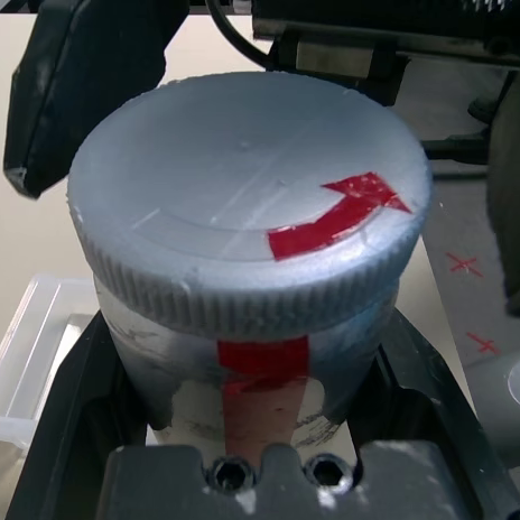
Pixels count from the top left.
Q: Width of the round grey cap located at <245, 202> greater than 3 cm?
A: yes
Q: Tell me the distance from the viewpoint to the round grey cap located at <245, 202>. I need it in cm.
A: 6.4
